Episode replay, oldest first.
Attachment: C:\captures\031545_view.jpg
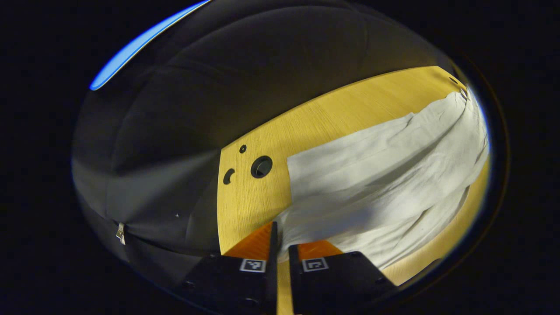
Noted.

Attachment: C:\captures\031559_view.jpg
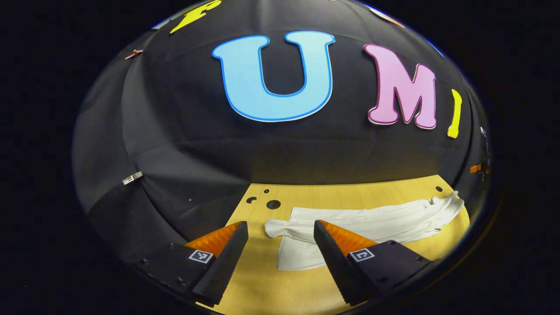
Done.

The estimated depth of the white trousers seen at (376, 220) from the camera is 342 mm.
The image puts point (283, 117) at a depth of 375 mm.
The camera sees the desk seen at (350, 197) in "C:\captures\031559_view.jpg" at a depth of 493 mm.
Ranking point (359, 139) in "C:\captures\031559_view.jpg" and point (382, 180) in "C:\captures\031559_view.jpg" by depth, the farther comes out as point (382, 180) in "C:\captures\031559_view.jpg".
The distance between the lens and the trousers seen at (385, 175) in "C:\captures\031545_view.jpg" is 162 mm.
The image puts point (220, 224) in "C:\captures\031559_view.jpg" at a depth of 661 mm.
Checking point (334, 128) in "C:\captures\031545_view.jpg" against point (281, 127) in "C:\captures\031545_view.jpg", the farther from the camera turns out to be point (281, 127) in "C:\captures\031545_view.jpg".
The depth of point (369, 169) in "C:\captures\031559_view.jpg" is 470 mm.
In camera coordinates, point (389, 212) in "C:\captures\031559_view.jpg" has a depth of 351 mm.
